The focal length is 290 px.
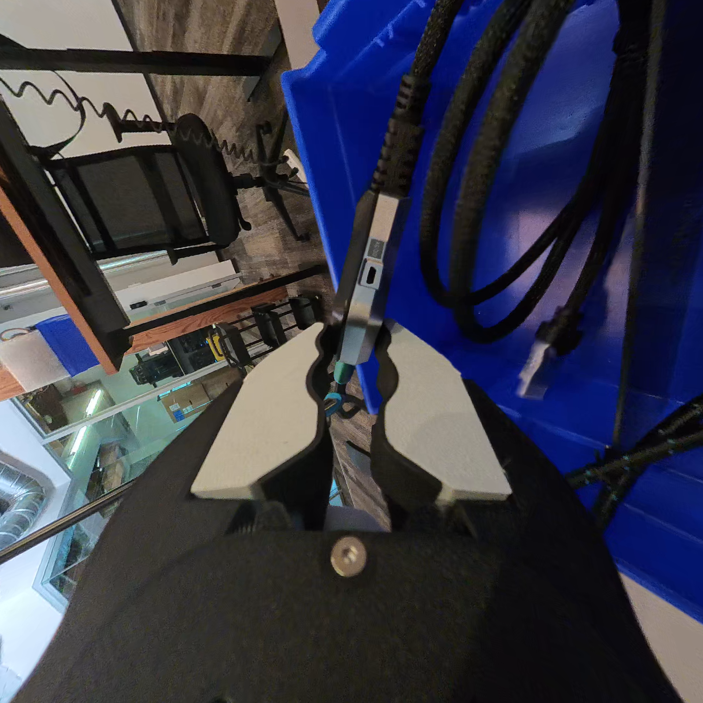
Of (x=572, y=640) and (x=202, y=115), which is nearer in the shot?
(x=572, y=640)

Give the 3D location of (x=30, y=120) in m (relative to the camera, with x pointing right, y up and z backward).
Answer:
(-2.976, 2.147, -2.738)

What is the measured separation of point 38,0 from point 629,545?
201.16 inches

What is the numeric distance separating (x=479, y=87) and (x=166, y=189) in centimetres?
190.3

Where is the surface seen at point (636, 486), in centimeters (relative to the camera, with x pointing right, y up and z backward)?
(12.5, -5.9, -13.0)

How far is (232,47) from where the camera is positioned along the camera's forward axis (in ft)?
5.574

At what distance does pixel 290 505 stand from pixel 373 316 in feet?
0.226

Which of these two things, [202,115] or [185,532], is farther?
[202,115]

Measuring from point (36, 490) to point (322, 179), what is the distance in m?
3.812

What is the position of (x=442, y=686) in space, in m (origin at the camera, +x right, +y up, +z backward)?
(0.011, -0.042, -0.037)

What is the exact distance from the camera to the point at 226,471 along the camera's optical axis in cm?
6.6

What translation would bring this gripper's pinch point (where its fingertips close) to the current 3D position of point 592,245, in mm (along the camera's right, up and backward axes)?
(119, 42, -4)

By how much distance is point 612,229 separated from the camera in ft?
0.460

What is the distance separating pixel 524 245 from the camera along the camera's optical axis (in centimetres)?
18.6

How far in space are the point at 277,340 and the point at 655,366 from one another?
1.874 m

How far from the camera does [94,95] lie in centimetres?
299.3

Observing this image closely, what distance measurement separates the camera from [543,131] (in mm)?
155

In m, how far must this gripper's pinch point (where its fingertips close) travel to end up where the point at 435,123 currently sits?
0.146

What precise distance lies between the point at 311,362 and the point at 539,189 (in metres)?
0.167

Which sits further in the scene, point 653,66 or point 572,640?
point 653,66

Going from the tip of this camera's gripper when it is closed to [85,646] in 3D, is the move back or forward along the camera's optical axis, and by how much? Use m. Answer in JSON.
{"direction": "back", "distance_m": 0.100}

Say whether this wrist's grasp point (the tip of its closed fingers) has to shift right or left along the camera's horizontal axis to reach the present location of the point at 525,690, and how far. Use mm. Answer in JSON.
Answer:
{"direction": "right", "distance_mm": 21}

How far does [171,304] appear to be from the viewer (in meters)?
3.411

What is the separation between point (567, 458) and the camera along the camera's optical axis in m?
0.149

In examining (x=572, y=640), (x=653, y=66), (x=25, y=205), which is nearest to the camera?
(x=572, y=640)

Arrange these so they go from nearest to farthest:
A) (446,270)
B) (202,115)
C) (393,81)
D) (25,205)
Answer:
(393,81) → (446,270) → (25,205) → (202,115)

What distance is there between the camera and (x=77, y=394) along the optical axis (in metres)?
3.838
